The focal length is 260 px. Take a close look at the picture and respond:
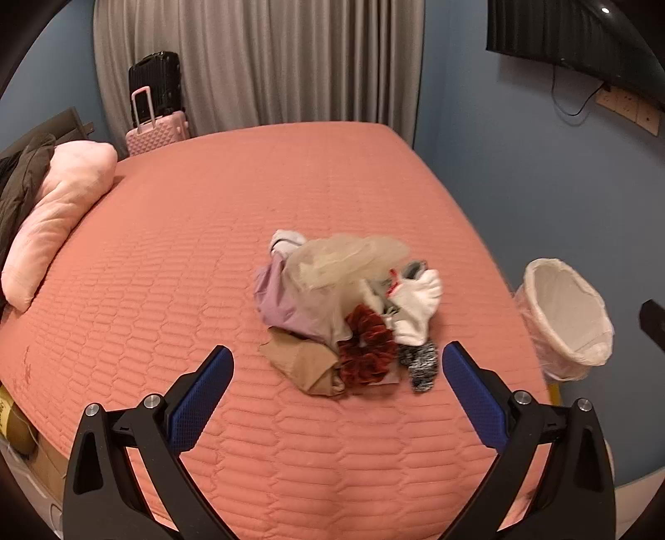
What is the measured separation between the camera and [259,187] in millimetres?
585

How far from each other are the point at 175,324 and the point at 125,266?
0.243m

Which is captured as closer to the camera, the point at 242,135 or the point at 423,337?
the point at 423,337

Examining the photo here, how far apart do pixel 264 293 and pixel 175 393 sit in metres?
0.200

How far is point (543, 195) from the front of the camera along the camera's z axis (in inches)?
25.67

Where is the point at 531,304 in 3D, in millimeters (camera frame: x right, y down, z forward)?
(320, 55, 323)

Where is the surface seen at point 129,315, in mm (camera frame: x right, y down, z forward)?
(-352, 77, 327)

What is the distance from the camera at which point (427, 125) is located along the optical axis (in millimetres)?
1393

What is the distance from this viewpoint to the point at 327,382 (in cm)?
24.9

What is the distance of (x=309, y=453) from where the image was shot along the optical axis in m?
0.218

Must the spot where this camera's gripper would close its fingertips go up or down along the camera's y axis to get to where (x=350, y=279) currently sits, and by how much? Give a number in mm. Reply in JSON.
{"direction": "up", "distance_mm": 25}

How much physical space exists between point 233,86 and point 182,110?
0.439 metres

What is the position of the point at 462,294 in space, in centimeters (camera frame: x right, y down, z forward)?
(19.0, 3.5, 34.7)

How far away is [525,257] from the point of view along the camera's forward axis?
0.794 metres

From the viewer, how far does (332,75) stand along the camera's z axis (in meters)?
1.176

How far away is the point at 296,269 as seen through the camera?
26.7 centimetres

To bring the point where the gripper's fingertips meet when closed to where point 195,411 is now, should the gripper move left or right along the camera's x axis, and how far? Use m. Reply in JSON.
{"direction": "left", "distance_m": 0.051}

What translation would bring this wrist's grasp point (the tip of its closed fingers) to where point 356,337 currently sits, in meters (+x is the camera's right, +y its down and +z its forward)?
(0.022, 0.035, 0.132)

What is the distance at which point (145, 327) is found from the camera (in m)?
0.316

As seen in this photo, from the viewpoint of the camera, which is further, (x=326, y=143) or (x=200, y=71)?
(x=200, y=71)

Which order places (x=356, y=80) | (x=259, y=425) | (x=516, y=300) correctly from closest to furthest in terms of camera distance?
1. (x=259, y=425)
2. (x=516, y=300)
3. (x=356, y=80)

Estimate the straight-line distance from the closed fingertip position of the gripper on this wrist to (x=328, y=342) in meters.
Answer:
0.137

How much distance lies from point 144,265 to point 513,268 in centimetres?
121.9

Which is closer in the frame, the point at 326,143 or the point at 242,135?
the point at 326,143

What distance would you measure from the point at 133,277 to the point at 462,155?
1.506 m

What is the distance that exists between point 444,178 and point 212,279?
1512mm

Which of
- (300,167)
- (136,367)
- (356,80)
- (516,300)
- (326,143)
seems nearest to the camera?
(136,367)
